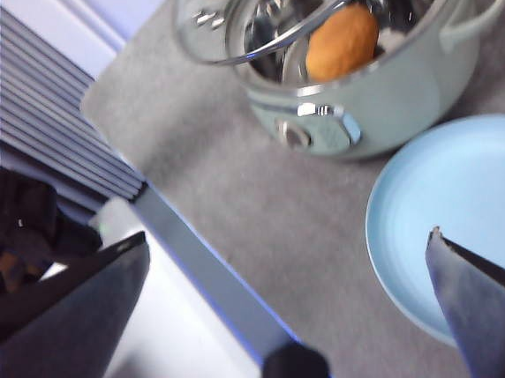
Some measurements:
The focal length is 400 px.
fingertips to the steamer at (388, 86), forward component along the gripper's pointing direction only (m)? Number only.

0.221

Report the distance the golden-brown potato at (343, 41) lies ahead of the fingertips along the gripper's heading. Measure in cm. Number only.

29.4

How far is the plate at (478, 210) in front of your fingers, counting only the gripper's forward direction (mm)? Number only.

202

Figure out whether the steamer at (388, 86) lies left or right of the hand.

right

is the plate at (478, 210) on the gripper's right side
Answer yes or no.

yes

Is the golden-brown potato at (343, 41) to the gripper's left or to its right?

right

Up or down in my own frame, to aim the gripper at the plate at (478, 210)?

down

